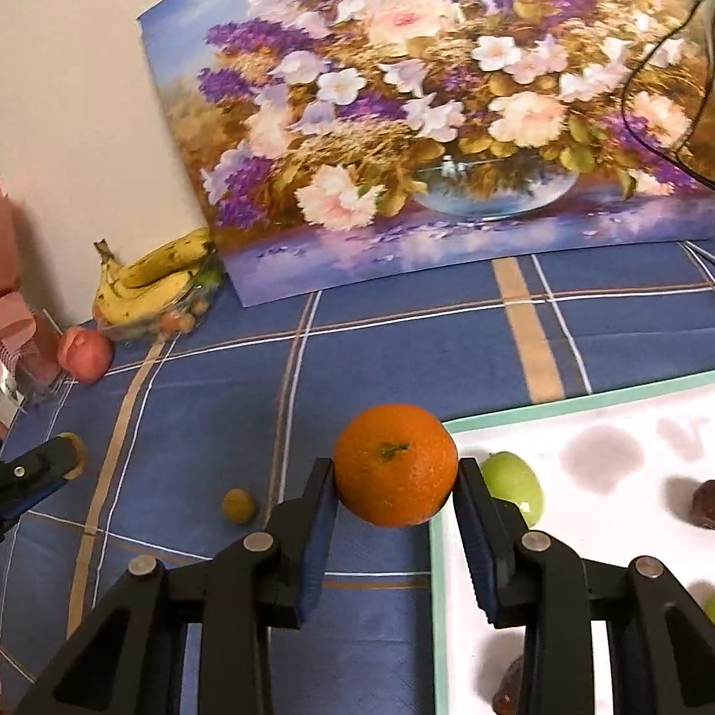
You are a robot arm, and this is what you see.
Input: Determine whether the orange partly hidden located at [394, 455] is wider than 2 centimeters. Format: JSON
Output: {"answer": true}
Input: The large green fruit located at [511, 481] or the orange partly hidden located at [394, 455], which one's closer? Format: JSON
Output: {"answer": "orange partly hidden"}
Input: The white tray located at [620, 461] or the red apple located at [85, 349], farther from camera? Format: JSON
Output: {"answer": "red apple"}
